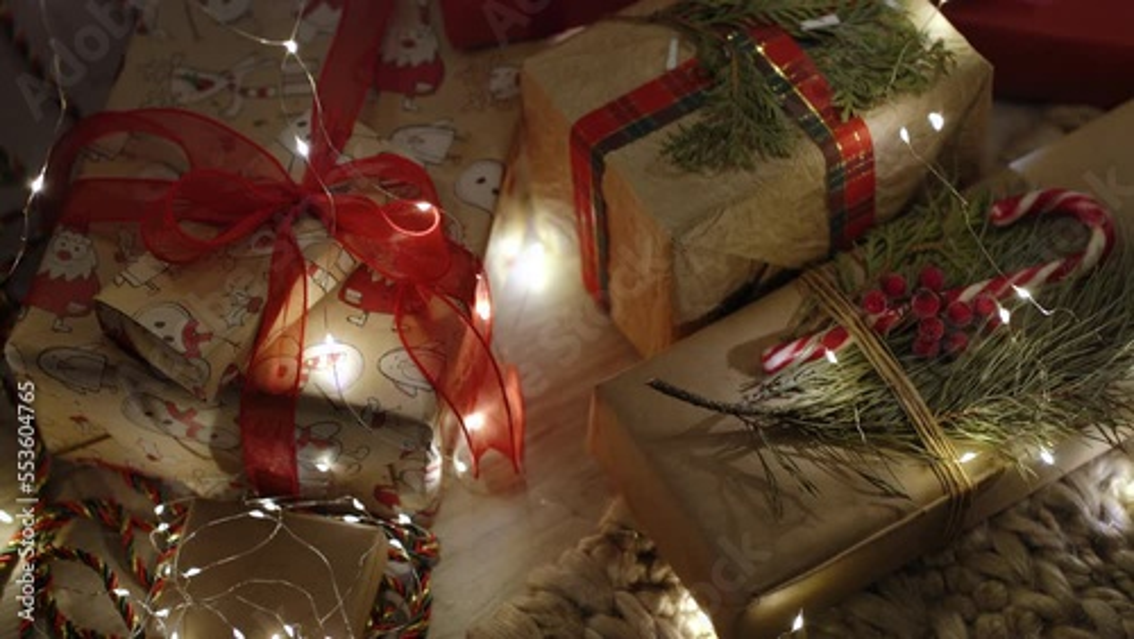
| the candy cane located at x=980, y=288 observed depth | 70.1 cm |
| range the candy cane located at x=980, y=288 to the point at x=470, y=270 | 18.6 cm |
| line length the point at x=246, y=476 to the point at x=892, y=200 | 26.4 cm |
| camera-to-point at x=470, y=270 distance | 73.0 cm |
| the point at x=246, y=476 camera distance | 73.1 cm |
| the point at x=1092, y=254 depth value | 70.5 cm |
